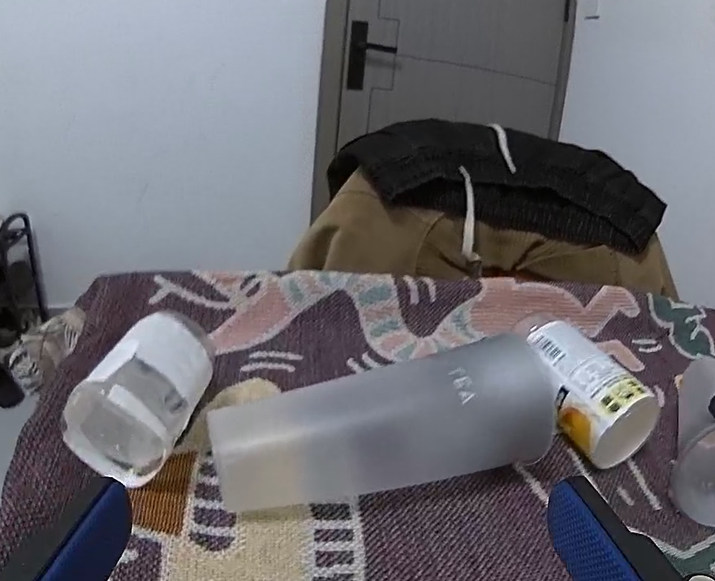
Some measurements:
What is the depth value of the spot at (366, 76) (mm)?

1539

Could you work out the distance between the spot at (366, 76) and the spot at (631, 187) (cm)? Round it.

110

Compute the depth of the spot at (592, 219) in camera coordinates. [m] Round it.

0.66

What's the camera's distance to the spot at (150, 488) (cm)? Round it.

25

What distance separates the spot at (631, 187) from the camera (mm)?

659

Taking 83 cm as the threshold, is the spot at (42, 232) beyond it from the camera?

Yes

